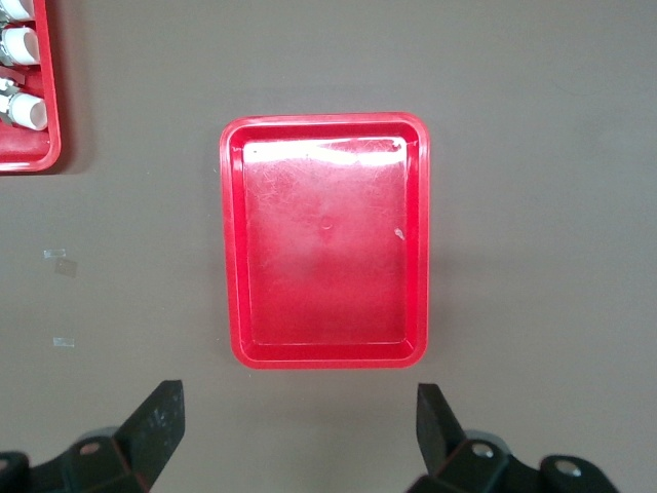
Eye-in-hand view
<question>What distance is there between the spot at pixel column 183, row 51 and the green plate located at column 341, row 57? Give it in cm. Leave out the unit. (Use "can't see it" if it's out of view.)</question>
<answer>can't see it</answer>
<question>How far away from the viewer does the red tray located at column 329, row 247 sit? Give it in cm. Leave out the unit. (Use "can't see it" if it's out of view.)</question>
<answer>54.4</answer>
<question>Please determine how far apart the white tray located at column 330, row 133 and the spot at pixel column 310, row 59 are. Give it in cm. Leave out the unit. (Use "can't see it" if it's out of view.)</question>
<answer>can't see it</answer>
